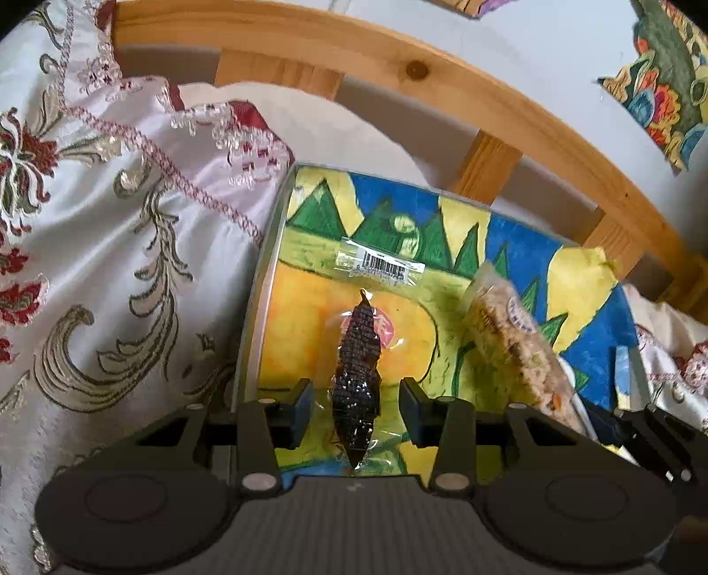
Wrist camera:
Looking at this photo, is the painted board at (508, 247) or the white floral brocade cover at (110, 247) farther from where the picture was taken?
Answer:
Farther: the painted board
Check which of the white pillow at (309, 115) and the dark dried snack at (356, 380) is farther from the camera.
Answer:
the white pillow
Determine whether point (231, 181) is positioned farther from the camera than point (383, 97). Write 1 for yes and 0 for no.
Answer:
0
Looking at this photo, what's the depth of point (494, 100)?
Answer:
23.5 cm from the camera.
